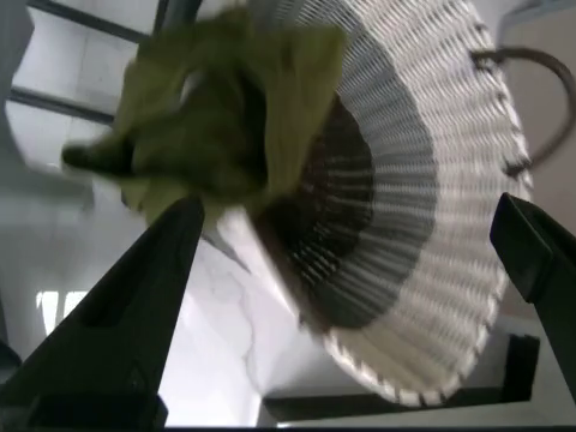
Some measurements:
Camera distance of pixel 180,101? 24.5cm.
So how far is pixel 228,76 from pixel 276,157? 5.7cm.
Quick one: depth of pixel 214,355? 77.6cm.
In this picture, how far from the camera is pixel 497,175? 45.6cm.
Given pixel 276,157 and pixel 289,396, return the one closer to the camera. Pixel 276,157.
